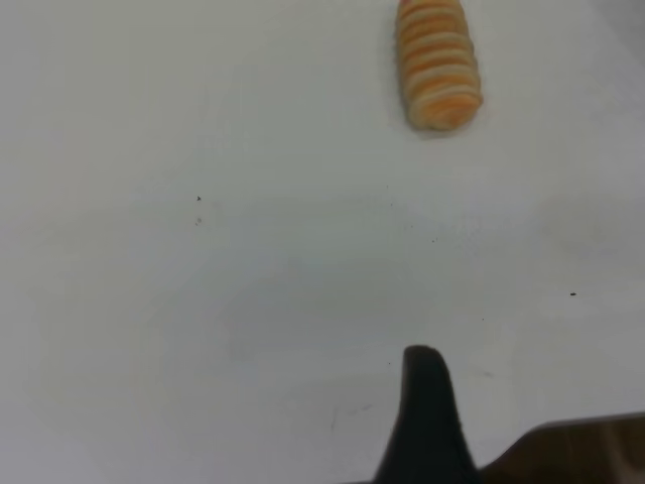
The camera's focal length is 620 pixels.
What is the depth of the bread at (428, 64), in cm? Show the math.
Physical span ≈ 6.2 cm
Edges: (399, 69), (473, 58)
Span in pixels = sqrt((473 - 399)^2 + (69 - 58)^2) = 75 px
Depth = focal length * physical span / span in pixels = 620 * 6.2 / 75 = 51.3 cm
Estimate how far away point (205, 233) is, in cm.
48.9
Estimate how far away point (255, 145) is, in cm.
52.6
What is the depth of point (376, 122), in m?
0.532
